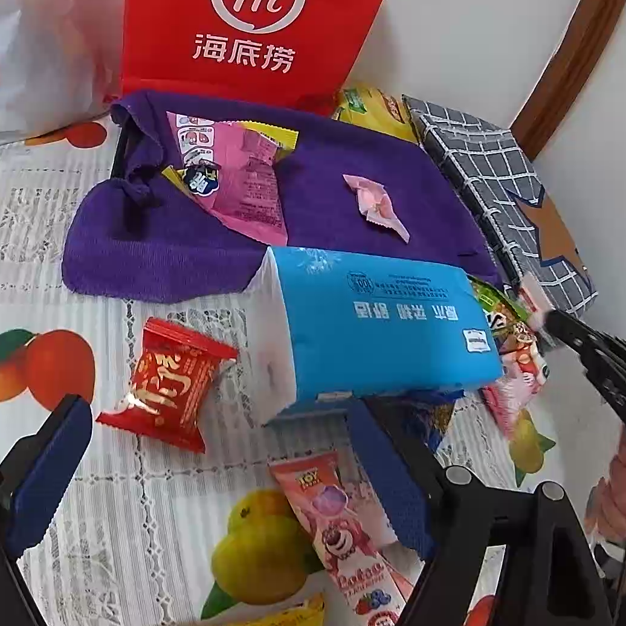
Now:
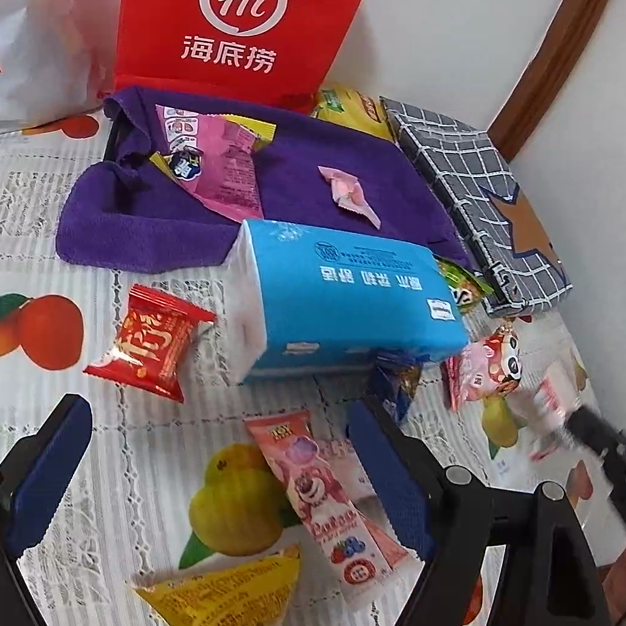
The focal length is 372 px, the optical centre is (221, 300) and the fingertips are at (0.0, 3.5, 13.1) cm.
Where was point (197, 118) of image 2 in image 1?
[213, 127]
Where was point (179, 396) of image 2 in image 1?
[200, 444]
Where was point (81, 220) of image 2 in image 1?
[89, 247]
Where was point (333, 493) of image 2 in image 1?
[361, 545]
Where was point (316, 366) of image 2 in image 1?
[347, 408]
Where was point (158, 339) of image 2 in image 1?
[176, 384]
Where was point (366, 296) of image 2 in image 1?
[401, 332]
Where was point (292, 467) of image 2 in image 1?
[319, 518]
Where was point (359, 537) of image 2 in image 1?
[385, 590]
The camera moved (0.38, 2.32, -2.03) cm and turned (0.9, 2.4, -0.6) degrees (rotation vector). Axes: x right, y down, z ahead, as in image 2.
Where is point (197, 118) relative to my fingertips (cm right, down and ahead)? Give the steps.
Match in image 1: (213, 127)
Lens distortion: too large to triangulate
Depth by eye ≈ 26.7 cm
Right of the camera ≈ -1.8 cm
Down from the camera ≈ -14.3 cm
From the fingertips = (right, down, depth) - fingertips = (-1.8, -14.3, 26.7) - (0.0, 3.5, 13.1) = (-1.8, -17.8, 13.6) cm
If I closed now, would that point be between the fingertips? no
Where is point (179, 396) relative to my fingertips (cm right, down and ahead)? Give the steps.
Match in image 1: (200, 444)
Lens distortion: too large to triangulate
Depth by eye ≈ 19.3 cm
Right of the camera ≈ -2.3 cm
Down from the camera ≈ 5.1 cm
From the fingertips = (right, down, depth) - fingertips = (-2.3, 5.1, 19.3) - (0.0, 3.5, 13.1) = (-2.3, 1.6, 6.2) cm
If I closed now, would that point be between the fingertips? no
